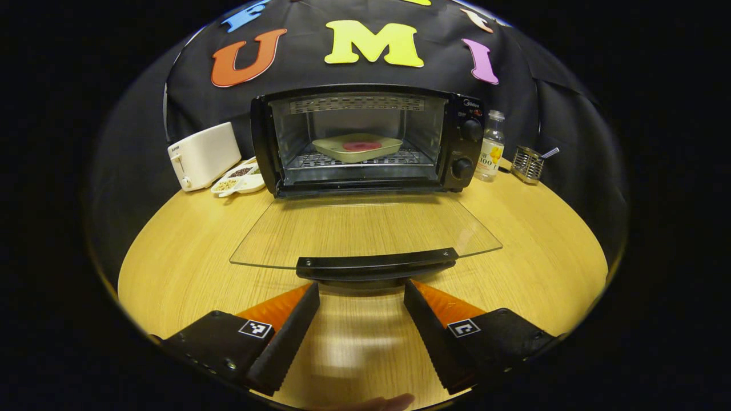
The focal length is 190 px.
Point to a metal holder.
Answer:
(527,163)

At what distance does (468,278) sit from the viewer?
152 millimetres

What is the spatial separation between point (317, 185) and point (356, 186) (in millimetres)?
58

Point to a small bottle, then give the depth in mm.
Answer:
(491,150), 281 mm

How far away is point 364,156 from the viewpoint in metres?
0.273

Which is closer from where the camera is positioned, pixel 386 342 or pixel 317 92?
pixel 386 342

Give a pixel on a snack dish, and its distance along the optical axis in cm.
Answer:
(239, 180), 32.7 cm

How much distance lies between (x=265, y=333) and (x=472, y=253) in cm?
21.1

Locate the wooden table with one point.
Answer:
(171,245)

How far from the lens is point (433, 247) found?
0.631 ft

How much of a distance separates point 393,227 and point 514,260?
16.9 centimetres

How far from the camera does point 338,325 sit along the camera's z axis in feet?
0.403

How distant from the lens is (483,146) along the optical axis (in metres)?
0.289

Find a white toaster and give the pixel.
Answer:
(203, 156)

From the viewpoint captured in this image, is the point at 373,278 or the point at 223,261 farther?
the point at 223,261

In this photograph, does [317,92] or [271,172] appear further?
[271,172]

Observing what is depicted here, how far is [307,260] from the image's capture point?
13.7cm

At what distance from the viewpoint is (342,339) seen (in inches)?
4.36

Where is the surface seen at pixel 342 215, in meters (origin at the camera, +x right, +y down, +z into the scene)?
(-0.028, 0.010, 0.250)

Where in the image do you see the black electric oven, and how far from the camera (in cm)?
(366, 139), 34.2 cm

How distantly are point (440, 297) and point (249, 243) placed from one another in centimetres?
22.9

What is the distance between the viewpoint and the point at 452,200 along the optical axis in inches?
10.66

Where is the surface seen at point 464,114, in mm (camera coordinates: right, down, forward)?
(135, -144, 185)
